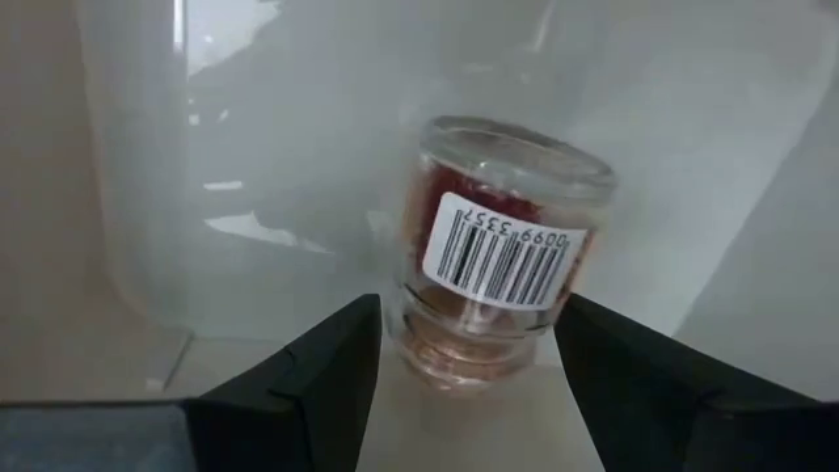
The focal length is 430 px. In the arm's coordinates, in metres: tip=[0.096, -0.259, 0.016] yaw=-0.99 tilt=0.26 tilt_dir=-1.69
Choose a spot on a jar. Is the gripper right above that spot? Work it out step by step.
Jar: at (501, 268)
Going straight down, the gripper lands at: (462, 314)
Offset right in the image ≈ 0.003 m
Offset up in the image ≈ 0.023 m
Image right, in the arm's axes = (cos(yaw), sin(yaw)) = (cos(-0.99), sin(-0.99)) = (0.549, -0.836)
Image up, in the arm's axes = (-sin(yaw), cos(yaw)) = (0.836, 0.549)
Move = offset right × image right + offset up × image up = 0.003 × (0.549, -0.836) + 0.023 × (0.836, 0.549) = (0.021, 0.010) m
Goal = tip + move = (0.096, -0.259) + (0.021, 0.010) = (0.117, -0.249) m
Distance to move = √(0.021² + 0.010²) = 0.023 m
Lined up (within 0.02 m)? 0.023 ≥ 0.02, so no
